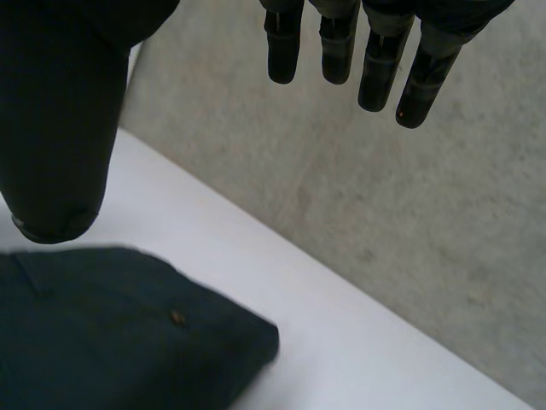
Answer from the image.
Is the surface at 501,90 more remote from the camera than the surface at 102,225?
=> yep
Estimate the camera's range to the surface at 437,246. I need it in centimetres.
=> 64.0
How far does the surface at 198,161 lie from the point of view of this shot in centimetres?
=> 86.5
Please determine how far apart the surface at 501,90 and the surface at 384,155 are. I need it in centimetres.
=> 22.0
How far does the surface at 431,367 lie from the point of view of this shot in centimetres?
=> 55.1
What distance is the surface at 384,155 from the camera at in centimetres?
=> 66.8
